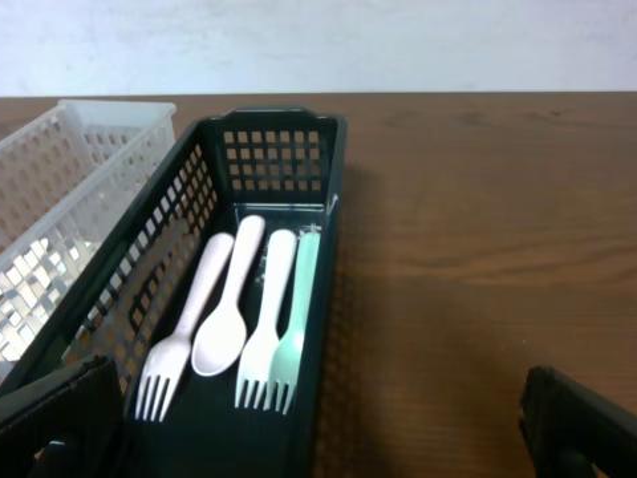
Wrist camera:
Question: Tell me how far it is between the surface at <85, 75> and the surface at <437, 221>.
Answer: approx. 55.8 cm

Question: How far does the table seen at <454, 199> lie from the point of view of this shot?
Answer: approx. 39.2 cm

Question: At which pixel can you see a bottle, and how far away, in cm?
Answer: not found

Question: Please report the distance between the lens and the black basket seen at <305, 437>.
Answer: approx. 15.0 cm

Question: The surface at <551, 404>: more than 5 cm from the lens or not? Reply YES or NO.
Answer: YES

